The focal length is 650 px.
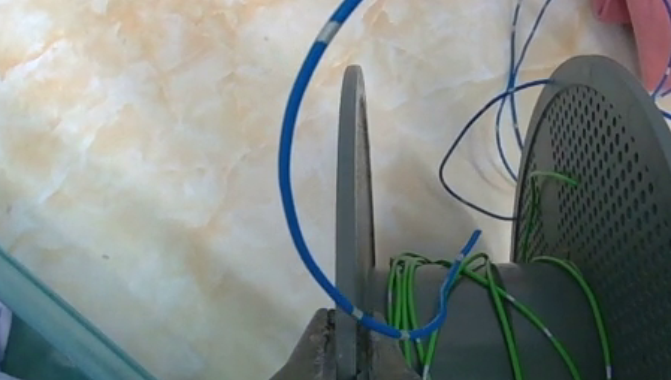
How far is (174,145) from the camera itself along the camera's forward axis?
0.333m

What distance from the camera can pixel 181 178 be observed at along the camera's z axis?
328mm

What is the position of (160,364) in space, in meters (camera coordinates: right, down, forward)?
(-0.084, 0.084, 0.306)

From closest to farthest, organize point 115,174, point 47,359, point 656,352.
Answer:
1. point 656,352
2. point 47,359
3. point 115,174

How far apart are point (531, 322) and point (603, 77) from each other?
6.4cm

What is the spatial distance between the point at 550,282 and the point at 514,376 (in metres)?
0.032

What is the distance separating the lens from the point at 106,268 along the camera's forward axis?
0.321 meters

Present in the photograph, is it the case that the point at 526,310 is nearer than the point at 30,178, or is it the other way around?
the point at 526,310

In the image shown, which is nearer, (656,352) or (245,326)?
(656,352)

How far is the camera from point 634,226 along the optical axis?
0.146 meters

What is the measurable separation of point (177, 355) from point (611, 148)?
226mm

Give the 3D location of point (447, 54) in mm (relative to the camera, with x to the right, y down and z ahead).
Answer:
(56, -67, 330)

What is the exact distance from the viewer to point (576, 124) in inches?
6.98

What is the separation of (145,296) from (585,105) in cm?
22.7

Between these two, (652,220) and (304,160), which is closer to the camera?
(652,220)

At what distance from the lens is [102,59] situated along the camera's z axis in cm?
34.8

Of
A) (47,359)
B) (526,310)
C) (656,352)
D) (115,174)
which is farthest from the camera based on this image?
(115,174)

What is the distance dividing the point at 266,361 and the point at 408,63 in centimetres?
16.3

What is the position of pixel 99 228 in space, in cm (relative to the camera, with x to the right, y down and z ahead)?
(-11.9, 2.0, 32.6)

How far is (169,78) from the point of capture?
34.2cm

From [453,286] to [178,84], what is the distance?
21.8 cm

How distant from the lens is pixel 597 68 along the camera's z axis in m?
0.166

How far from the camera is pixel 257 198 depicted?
0.322 meters
